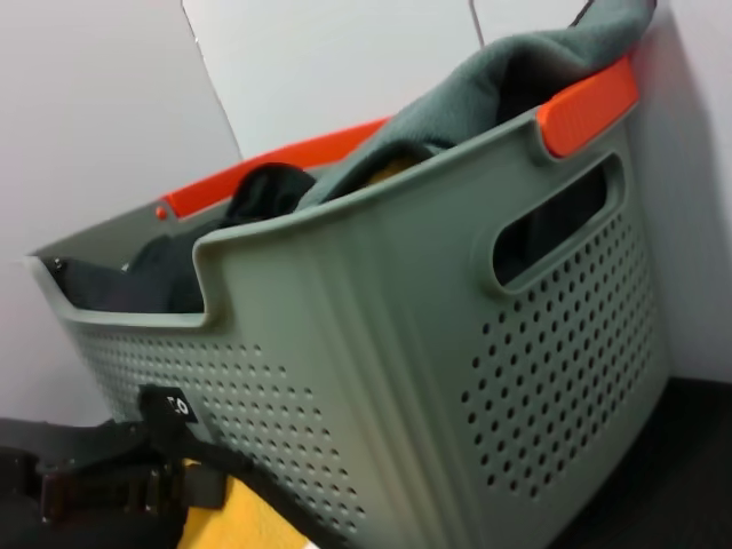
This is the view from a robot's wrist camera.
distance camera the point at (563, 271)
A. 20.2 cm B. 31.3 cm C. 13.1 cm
B. 31.3 cm
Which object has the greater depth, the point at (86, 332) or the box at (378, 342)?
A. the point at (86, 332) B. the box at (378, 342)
A. the point at (86, 332)
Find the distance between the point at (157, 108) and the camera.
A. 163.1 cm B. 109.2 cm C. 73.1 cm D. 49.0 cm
C. 73.1 cm
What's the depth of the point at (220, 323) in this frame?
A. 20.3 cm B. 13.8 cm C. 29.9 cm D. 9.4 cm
C. 29.9 cm
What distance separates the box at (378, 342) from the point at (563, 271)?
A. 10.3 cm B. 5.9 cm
A. 10.3 cm
